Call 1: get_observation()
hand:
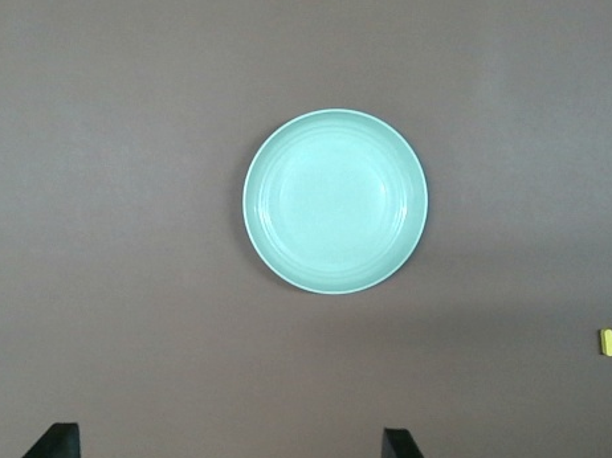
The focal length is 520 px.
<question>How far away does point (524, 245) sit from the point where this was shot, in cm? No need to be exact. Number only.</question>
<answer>61</answer>
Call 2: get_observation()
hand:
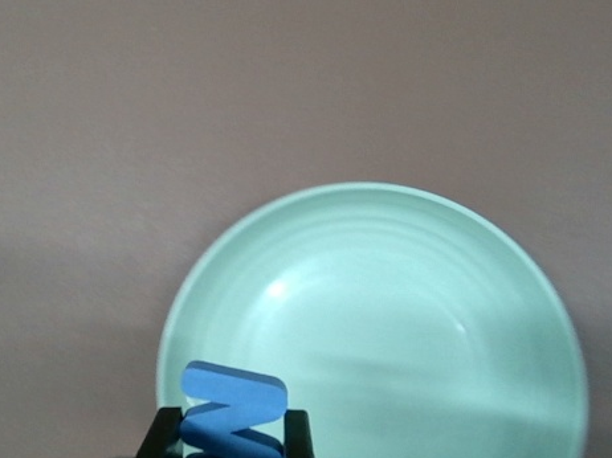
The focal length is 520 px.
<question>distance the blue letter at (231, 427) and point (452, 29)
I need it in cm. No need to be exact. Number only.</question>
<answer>24</answer>
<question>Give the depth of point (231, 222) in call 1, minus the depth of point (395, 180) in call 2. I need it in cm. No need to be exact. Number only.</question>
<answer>30</answer>
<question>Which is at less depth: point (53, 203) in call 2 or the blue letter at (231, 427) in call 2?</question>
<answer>blue letter at (231, 427) in call 2</answer>
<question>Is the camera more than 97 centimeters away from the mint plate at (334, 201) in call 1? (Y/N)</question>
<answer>N</answer>
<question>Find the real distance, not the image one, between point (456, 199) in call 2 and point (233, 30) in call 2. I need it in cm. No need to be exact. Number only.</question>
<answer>15</answer>
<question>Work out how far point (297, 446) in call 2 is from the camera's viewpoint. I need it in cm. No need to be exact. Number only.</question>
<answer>13</answer>
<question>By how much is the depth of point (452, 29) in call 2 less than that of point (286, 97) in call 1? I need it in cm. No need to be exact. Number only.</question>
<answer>30</answer>
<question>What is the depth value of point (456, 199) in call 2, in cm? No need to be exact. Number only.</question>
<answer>28</answer>
